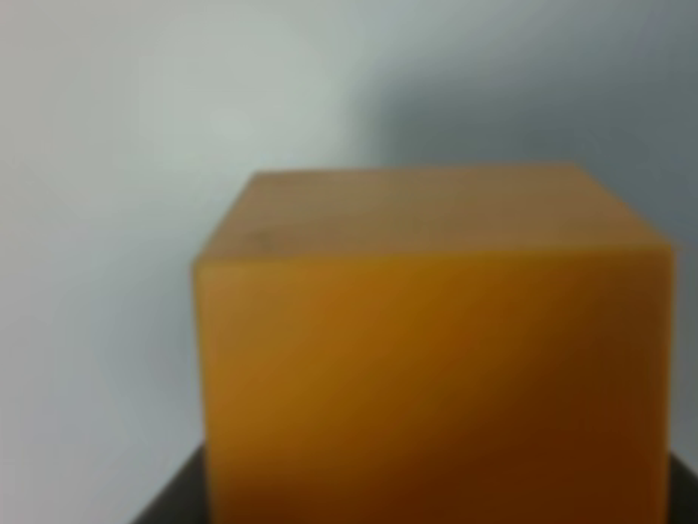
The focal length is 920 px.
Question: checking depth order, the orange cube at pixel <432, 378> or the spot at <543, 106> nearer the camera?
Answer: The nearer one is the orange cube at pixel <432, 378>.

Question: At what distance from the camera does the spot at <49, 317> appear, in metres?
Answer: Depth: 0.171 m.

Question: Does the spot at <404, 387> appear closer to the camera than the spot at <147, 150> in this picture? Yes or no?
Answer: Yes.

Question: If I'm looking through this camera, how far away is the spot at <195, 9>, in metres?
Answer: 0.152 m.

